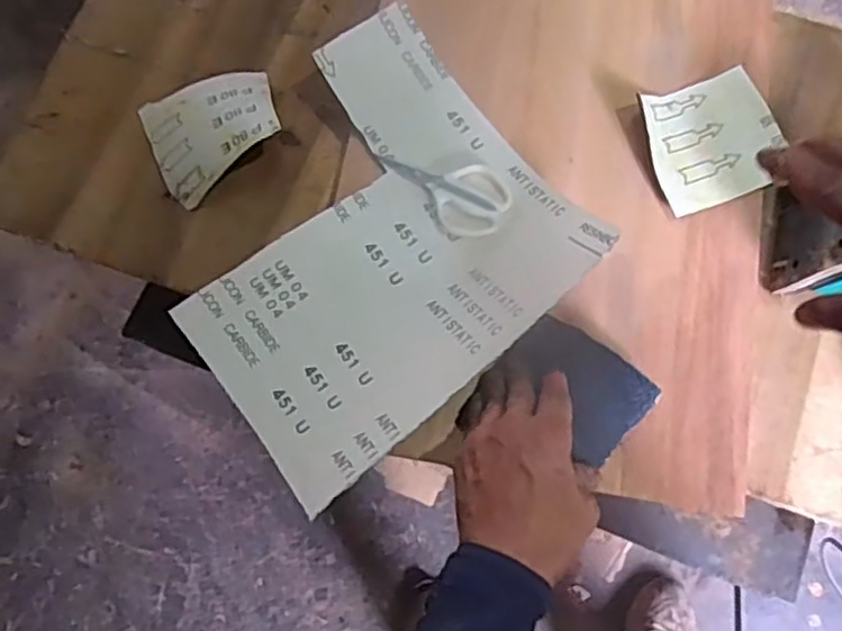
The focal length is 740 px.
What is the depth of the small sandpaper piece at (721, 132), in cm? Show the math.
Endpoints: (652, 165), (777, 123)
Real size ≈ 11.0 cm
Size in pixels = sqrt((777 - 652)^2 + (165 - 123)^2) = 132 px
Distance = focal length * real size / size in pixels = 740 * 11.0 / 132 = 61.7 cm
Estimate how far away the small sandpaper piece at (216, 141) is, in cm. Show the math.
Endpoints: (155, 162), (276, 111)
Real size ≈ 11.3 cm
Size in pixels = sqrt((276 - 155)^2 + (162 - 111)^2) = 131 px
Distance = focal length * real size / size in pixels = 740 * 11.3 / 131 = 63.8 cm
